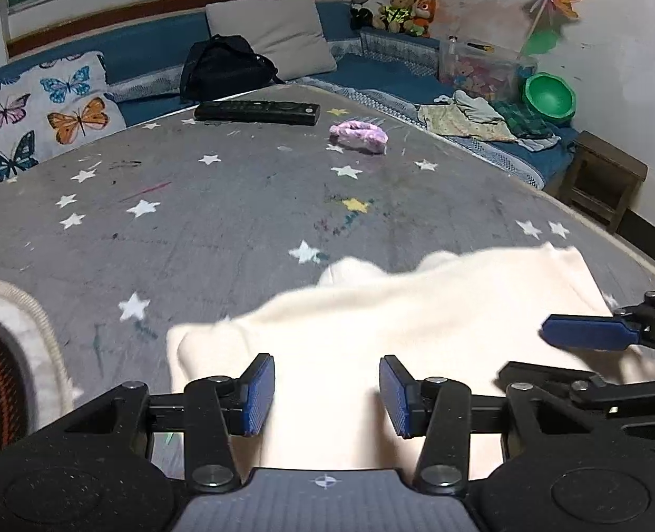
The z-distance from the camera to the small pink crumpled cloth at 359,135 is 40 centimeters.
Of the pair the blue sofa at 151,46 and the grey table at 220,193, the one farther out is the blue sofa.
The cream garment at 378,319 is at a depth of 21 centimeters.
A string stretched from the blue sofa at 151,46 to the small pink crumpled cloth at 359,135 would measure 152 centimeters.
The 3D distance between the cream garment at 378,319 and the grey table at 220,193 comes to 20 centimeters.
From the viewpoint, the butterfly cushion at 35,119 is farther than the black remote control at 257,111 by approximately 54 centimeters.
